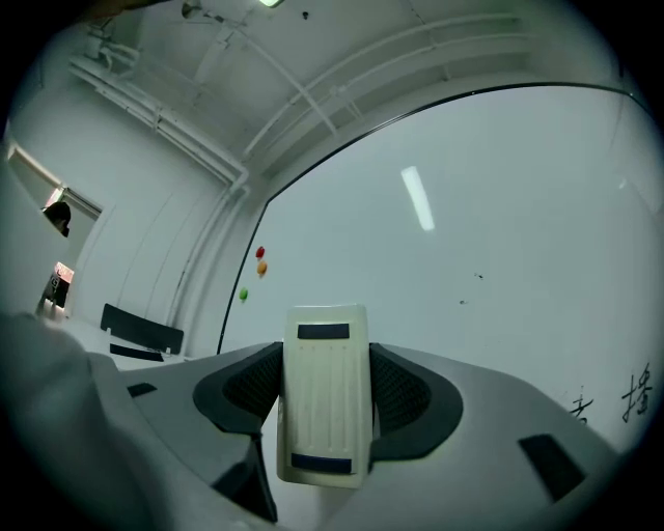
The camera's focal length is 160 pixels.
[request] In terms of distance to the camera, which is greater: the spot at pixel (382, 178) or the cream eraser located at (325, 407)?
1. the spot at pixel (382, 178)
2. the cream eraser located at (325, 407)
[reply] 1. the spot at pixel (382, 178)
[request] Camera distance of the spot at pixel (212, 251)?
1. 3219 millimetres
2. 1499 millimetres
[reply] 2. 1499 millimetres
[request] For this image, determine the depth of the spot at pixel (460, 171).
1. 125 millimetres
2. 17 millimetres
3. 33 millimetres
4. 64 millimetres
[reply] 1. 125 millimetres
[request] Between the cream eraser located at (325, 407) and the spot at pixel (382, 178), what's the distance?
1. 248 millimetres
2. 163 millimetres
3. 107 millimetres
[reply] 1. 248 millimetres
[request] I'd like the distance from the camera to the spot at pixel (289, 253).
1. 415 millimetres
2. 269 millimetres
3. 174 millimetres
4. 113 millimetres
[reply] 2. 269 millimetres
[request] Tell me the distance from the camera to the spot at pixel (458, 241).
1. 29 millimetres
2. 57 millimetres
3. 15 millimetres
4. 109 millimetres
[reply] 4. 109 millimetres
